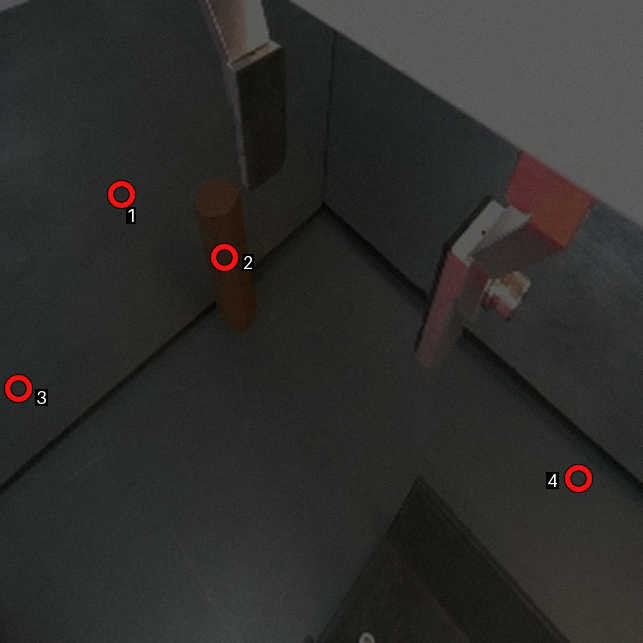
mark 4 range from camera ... 0.29 m
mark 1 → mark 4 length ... 0.38 m
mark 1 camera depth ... 0.31 m
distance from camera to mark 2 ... 0.29 m
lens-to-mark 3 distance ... 0.28 m
